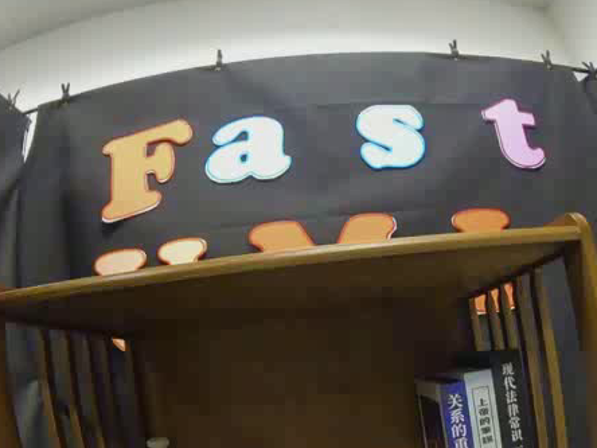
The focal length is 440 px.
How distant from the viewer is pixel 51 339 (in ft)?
1.65

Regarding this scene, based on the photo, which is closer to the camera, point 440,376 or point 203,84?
point 440,376

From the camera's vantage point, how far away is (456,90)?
4.966 feet

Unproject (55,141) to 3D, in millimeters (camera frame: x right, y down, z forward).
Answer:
(-920, -398, 1446)

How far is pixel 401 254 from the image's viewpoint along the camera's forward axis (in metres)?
0.38

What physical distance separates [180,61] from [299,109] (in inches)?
29.17

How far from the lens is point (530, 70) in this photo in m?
1.61

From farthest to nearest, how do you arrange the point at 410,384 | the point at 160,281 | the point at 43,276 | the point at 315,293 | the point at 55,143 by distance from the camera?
the point at 55,143
the point at 43,276
the point at 410,384
the point at 315,293
the point at 160,281

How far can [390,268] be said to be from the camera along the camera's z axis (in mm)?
430

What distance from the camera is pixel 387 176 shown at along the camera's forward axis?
1.33 meters

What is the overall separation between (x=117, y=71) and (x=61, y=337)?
5.512 ft

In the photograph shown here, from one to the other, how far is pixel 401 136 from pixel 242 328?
964 mm

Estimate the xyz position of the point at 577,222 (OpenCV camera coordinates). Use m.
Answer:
(0.275, -0.014, 0.381)

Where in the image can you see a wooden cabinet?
[299, 311]

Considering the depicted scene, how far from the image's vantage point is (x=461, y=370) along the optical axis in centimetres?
49.9

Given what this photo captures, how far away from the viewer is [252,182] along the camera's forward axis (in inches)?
52.14

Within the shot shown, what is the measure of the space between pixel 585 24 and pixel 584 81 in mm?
548

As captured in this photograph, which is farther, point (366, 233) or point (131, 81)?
point (131, 81)
